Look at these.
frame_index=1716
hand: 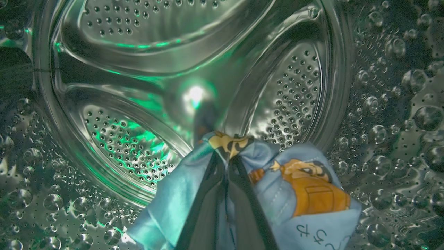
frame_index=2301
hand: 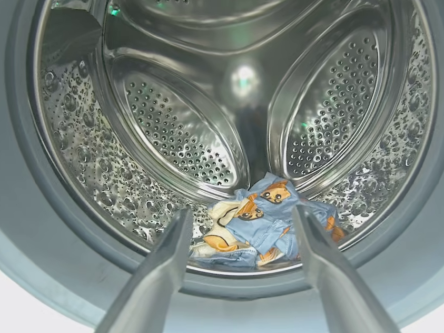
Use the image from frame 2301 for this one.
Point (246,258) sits 299 millimetres from the camera.
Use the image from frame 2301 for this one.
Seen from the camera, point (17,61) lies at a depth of 172 millimetres.
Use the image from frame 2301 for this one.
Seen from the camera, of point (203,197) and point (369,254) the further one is point (203,197).
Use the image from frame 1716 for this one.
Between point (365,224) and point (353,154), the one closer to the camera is point (365,224).
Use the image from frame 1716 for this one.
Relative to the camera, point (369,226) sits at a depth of 204 millimetres.
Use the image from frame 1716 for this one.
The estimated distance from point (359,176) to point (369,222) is 58 millimetres.
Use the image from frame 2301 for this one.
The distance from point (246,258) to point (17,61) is 270 millimetres.
